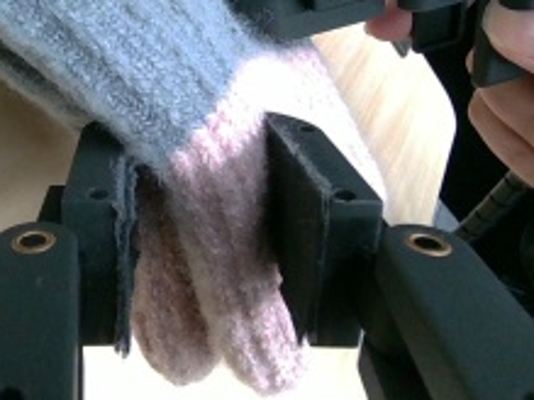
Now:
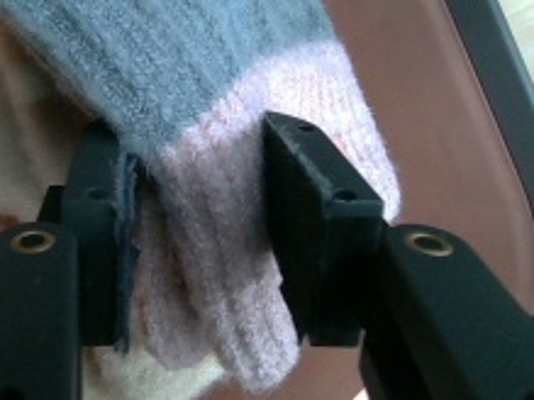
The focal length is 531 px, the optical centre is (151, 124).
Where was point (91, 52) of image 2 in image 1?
moved
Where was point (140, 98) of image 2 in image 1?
moved
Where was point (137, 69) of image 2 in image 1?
moved
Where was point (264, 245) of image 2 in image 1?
moved
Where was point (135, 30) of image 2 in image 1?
moved
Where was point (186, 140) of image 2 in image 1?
moved
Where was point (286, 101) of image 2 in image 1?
moved
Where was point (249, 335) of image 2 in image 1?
moved
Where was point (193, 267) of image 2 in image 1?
moved
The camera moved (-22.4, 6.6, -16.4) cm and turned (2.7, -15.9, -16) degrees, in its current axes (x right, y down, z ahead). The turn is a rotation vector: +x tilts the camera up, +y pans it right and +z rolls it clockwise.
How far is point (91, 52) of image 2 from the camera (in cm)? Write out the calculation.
Same point in image 1: it moved, so can't triangulate
Depth by eye ≈ 8.5 cm
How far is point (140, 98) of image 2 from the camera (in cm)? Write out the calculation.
Same point in image 1: it moved, so can't triangulate
Depth by eye ≈ 8.6 cm
